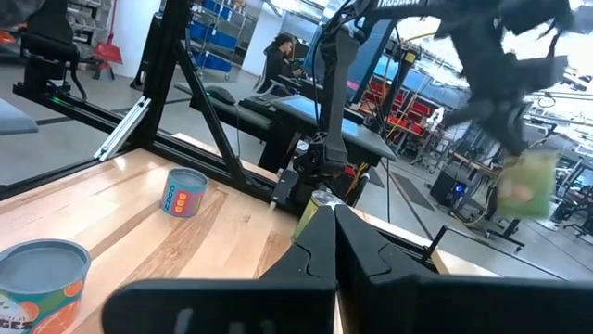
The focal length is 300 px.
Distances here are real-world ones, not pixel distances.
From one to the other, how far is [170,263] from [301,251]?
1.230 ft

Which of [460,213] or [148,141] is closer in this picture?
[148,141]

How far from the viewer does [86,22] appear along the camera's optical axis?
3.510 metres

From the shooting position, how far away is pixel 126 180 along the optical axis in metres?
0.514

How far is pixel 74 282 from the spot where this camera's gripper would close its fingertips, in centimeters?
25.3

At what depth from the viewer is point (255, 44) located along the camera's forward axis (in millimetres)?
4380

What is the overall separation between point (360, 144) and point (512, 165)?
614mm

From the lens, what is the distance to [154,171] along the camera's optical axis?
582 millimetres

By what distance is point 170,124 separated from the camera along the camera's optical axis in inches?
107.83

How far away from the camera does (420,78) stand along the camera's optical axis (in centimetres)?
398.5

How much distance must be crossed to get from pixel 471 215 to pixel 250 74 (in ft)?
12.223

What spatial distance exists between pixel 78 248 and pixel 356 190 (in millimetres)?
1221

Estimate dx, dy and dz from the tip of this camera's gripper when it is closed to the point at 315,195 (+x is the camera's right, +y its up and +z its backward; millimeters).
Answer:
(17, -30, -433)

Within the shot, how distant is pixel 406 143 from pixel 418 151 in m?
0.209

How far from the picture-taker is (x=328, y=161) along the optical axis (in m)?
0.592

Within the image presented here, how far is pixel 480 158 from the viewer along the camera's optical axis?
4.110 m

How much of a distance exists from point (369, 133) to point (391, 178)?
3.226 metres

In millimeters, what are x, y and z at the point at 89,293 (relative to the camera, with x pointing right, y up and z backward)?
(-217, -129, -305)

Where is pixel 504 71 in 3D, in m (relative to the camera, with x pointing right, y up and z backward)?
(0.280, 0.132, -0.407)

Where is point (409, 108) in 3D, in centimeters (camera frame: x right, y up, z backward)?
(155.8, 86.4, -429.5)

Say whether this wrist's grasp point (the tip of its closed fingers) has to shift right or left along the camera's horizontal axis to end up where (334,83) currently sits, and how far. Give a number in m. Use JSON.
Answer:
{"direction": "right", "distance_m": 0.058}

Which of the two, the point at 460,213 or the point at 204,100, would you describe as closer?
the point at 204,100

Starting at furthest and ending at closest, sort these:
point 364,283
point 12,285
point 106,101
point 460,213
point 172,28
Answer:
point 460,213, point 106,101, point 172,28, point 12,285, point 364,283

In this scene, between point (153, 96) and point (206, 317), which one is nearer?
point (206, 317)

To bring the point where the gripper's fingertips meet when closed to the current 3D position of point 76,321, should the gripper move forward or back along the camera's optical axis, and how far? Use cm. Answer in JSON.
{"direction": "forward", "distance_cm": 16.7}

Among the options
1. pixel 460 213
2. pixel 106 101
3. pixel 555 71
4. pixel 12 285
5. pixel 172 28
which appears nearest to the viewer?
pixel 12 285

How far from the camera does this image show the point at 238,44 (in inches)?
173.68
